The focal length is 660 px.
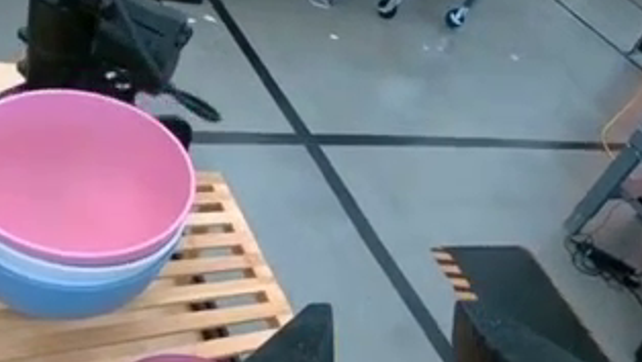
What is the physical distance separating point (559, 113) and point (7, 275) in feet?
12.346

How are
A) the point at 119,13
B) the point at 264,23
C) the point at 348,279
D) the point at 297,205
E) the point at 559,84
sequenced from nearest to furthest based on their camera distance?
the point at 119,13
the point at 348,279
the point at 297,205
the point at 264,23
the point at 559,84

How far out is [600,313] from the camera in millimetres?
2435

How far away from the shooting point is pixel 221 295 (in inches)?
20.98

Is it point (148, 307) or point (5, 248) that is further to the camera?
point (148, 307)

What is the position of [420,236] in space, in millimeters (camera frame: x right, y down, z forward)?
(363, 205, 2421)

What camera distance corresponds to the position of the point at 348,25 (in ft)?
12.025

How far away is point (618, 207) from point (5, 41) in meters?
2.599

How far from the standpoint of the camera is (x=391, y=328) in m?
1.997

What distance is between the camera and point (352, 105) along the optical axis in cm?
299.6

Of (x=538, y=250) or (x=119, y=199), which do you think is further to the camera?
(x=538, y=250)

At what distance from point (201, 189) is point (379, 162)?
6.953 ft

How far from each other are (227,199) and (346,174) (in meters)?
1.947

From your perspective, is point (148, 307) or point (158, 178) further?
point (148, 307)

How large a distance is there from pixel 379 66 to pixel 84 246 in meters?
3.056

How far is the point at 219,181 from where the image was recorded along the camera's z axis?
2.101 ft

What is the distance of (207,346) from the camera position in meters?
0.490

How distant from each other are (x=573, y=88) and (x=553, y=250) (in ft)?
6.064

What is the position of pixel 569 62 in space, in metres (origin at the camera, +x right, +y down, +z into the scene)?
(1.700, -0.808, 4.552)

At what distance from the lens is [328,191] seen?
2.437 meters

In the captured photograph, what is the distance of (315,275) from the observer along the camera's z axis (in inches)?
81.37

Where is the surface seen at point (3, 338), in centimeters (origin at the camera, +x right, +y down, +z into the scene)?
(-21.2, 10.5, 43.5)

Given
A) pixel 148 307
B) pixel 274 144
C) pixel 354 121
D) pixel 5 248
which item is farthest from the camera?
pixel 354 121
